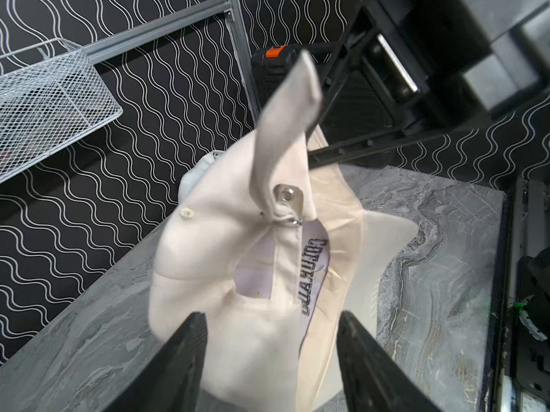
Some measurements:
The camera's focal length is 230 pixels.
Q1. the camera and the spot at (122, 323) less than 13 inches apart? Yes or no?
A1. no

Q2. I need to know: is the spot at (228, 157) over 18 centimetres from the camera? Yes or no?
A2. no

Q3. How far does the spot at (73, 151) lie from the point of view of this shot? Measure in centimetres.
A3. about 47 centimetres

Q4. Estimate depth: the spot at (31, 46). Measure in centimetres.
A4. about 39 centimetres

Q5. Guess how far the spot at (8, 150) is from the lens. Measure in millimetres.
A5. about 311 millimetres

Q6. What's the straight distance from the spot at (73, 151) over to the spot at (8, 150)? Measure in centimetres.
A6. about 17 centimetres

